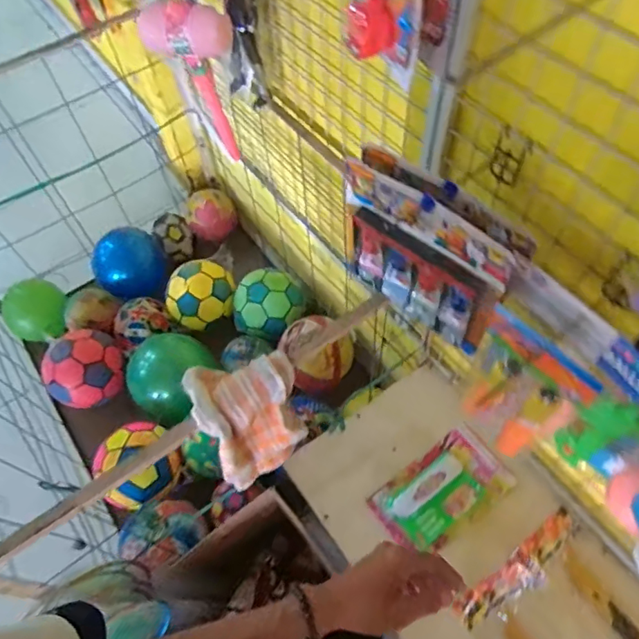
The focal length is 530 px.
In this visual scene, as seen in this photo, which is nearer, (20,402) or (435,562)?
(435,562)

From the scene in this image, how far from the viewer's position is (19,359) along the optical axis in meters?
1.562

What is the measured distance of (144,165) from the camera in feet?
5.451

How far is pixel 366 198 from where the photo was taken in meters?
0.643

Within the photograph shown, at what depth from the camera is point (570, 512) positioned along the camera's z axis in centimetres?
96.5

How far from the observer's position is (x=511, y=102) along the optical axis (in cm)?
59.7

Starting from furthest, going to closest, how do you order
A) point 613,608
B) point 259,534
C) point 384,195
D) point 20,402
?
point 20,402 → point 259,534 → point 613,608 → point 384,195

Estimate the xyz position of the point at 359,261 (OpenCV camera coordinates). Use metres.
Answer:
(0.058, -0.082, 0.749)

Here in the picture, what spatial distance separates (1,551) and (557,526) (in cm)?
88.2

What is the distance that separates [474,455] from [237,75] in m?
0.868

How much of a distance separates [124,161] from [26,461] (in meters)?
0.917

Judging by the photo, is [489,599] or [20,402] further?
[20,402]

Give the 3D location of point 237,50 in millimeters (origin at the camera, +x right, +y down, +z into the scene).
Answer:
(-146, -478, 936)

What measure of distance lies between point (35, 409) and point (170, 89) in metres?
0.959

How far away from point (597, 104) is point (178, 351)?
3.855ft

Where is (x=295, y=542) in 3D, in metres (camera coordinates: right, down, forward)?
(-0.060, 0.558, 1.317)

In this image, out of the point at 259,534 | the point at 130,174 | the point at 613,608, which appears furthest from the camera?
the point at 130,174

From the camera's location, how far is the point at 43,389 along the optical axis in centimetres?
140.5

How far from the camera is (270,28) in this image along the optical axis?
92.7cm

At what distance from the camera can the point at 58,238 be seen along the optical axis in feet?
5.329

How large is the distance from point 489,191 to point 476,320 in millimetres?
170

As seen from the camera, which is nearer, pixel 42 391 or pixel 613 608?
pixel 613 608

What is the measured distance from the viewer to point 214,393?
0.746m
